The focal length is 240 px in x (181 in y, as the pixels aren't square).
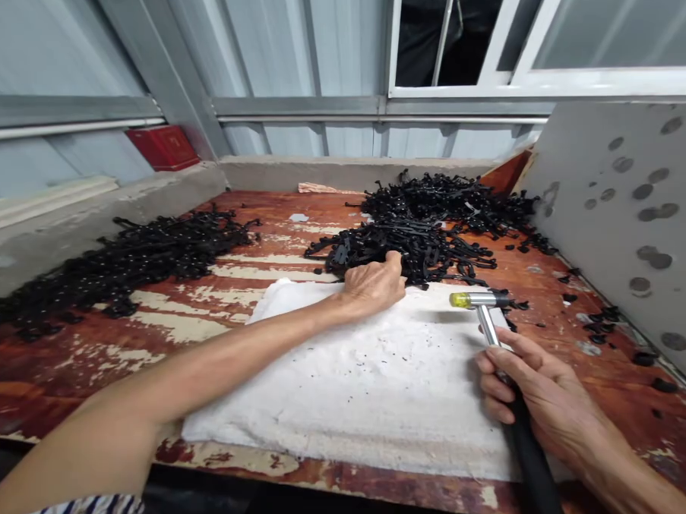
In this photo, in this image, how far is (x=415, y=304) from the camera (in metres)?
0.335

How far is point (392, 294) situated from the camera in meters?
0.279

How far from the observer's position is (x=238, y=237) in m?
0.551

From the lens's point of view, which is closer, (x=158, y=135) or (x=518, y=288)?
(x=518, y=288)

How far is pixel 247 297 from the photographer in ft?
1.302

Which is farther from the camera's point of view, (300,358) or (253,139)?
(253,139)

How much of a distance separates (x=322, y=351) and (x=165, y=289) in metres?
0.327

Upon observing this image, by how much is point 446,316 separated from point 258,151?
94.6cm

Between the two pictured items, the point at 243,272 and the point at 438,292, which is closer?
the point at 438,292

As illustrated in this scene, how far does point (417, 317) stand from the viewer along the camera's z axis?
12.34 inches

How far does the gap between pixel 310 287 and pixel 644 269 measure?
1.538 feet

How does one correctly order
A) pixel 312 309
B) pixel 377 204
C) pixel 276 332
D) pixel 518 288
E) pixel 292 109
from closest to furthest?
pixel 276 332, pixel 312 309, pixel 518 288, pixel 377 204, pixel 292 109

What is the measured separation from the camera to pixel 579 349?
0.903 feet

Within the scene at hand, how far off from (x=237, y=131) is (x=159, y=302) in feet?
2.600

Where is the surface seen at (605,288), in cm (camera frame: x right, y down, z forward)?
(41.4, 6.5, 34.0)

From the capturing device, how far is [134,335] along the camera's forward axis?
349mm

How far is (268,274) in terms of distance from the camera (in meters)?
0.445

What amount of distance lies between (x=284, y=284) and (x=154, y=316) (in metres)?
0.200

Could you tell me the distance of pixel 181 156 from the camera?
74.3cm

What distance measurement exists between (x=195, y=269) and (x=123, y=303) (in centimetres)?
11.4

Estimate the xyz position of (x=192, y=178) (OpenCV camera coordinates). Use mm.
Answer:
(-432, -300, 729)

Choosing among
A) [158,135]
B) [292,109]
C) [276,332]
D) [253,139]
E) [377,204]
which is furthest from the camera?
[253,139]

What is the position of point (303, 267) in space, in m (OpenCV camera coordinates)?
(-0.072, 0.028, 0.456)
